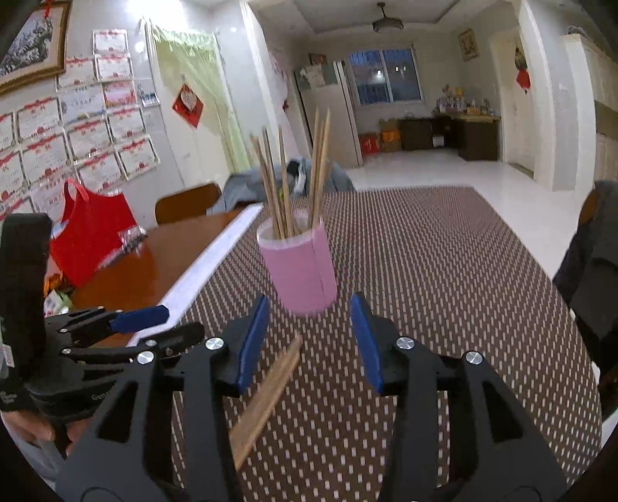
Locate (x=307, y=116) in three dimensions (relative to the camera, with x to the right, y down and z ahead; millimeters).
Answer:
(7, -1933, 3362)

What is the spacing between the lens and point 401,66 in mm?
3145

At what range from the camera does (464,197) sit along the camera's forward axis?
426mm

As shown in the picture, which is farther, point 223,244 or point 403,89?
point 403,89

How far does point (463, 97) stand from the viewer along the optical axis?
2.99 meters

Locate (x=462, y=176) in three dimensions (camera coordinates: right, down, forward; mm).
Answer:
(1906, -806, 2435)

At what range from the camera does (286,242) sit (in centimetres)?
23.3

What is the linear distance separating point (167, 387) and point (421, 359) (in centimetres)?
9.1

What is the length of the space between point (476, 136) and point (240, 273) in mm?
3694

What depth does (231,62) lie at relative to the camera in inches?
74.40

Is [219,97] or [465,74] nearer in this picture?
[219,97]

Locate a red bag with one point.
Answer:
(89, 236)

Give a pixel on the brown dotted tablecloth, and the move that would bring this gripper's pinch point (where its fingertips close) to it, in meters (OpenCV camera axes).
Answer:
(444, 270), offset (0.178, 0.001, 0.147)

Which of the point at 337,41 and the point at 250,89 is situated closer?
the point at 250,89

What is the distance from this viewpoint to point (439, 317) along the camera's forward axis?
0.22m

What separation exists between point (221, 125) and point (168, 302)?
219.1 cm

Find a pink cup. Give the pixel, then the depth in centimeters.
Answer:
[299, 270], 24.4 centimeters

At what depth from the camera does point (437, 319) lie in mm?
219

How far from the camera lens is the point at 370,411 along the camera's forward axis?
0.16 m

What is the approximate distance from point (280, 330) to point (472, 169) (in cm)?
337.8
